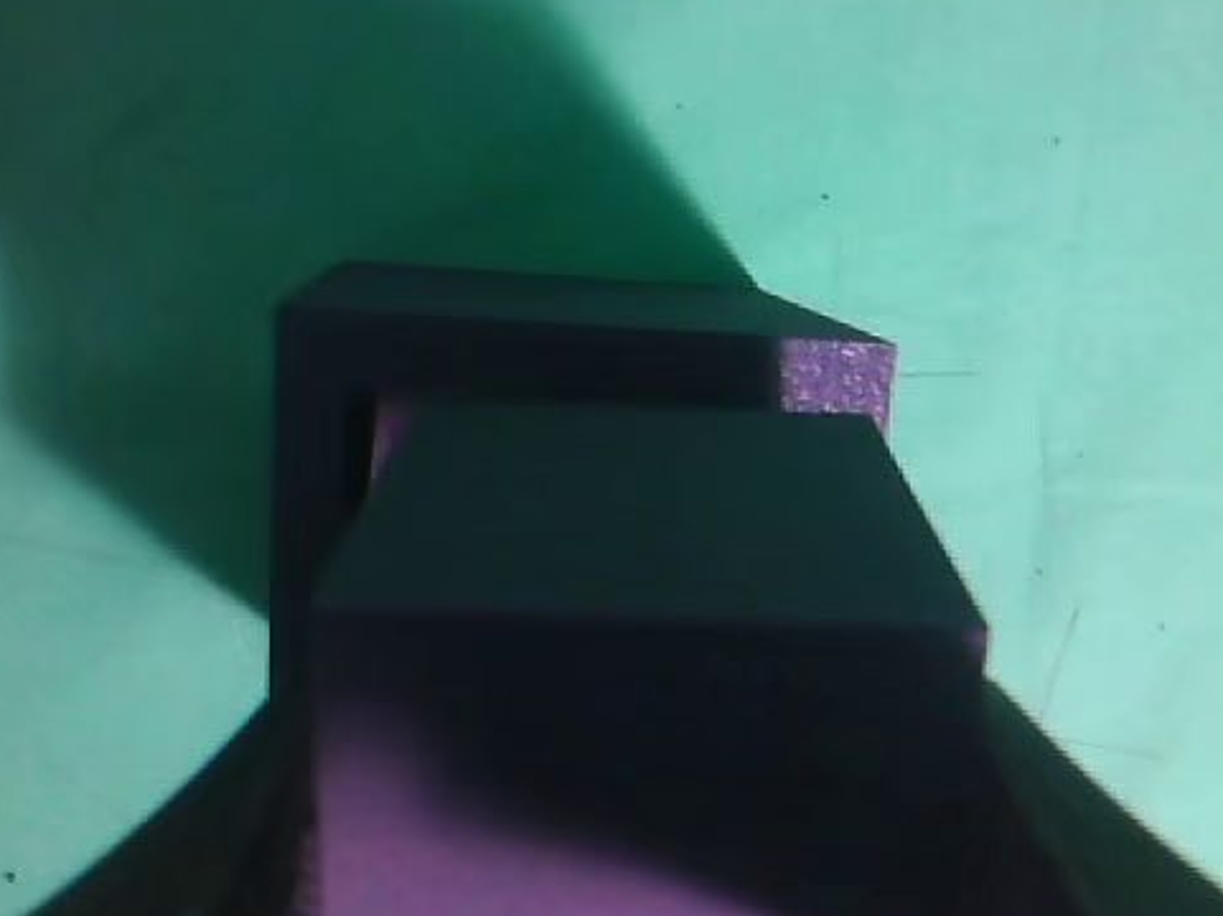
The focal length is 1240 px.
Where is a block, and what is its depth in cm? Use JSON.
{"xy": [644, 655], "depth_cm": 10.3}
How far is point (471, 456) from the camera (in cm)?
13.4
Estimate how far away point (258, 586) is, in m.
0.250
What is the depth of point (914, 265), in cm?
26.2
